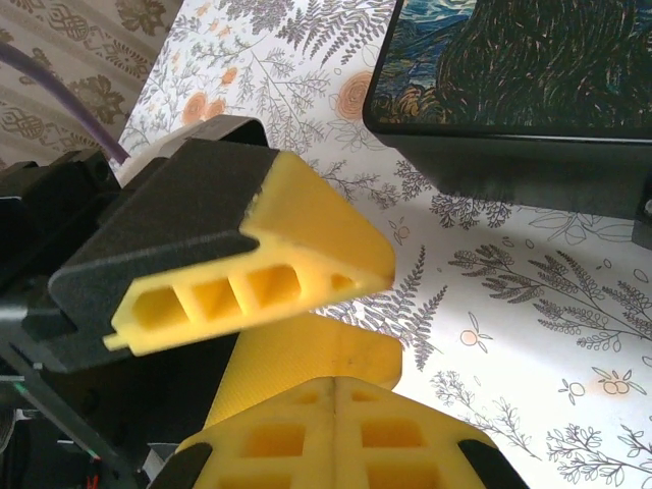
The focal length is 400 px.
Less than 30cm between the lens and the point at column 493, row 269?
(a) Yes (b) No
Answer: a
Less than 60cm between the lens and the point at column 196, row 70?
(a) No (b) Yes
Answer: b
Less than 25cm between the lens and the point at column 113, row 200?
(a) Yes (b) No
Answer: a
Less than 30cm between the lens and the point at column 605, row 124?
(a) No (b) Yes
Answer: b
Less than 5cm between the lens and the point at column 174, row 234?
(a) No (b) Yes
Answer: a
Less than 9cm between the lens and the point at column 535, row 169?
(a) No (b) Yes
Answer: a
